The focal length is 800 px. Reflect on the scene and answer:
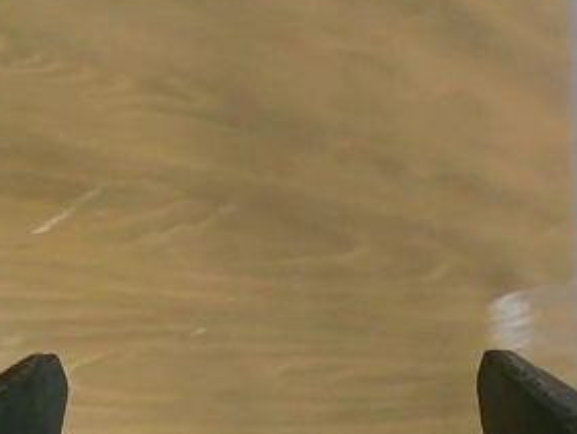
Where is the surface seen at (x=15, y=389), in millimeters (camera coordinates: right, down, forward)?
(-42, 26, 120)

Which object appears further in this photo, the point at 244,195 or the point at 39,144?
the point at 244,195

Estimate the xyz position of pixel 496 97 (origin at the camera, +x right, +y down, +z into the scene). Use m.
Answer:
(0.199, -0.116, 0.785)

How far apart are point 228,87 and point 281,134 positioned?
5.3 cm

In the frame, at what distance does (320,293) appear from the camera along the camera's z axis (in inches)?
21.82

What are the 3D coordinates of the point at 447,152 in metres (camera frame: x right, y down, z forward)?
(0.136, -0.056, 0.703)

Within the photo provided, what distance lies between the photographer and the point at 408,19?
68.4cm

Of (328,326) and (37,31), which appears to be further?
(328,326)

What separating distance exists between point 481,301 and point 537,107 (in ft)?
0.824

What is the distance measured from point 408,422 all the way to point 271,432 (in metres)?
0.152

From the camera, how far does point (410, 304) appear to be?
63.4 cm

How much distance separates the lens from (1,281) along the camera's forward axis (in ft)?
1.250

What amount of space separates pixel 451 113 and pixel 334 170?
0.183 m

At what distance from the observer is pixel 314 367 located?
1.768 ft

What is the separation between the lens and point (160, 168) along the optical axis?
1.521ft

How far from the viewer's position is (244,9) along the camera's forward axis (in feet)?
1.752

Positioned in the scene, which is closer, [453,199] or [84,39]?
[84,39]

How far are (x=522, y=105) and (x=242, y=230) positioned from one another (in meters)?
0.433

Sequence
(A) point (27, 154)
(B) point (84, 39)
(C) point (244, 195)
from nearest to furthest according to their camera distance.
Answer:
(A) point (27, 154) < (B) point (84, 39) < (C) point (244, 195)

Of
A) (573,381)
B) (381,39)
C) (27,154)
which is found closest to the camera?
(27,154)

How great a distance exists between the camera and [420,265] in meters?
0.651

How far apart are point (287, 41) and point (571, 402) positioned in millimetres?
476

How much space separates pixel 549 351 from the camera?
80.8 centimetres
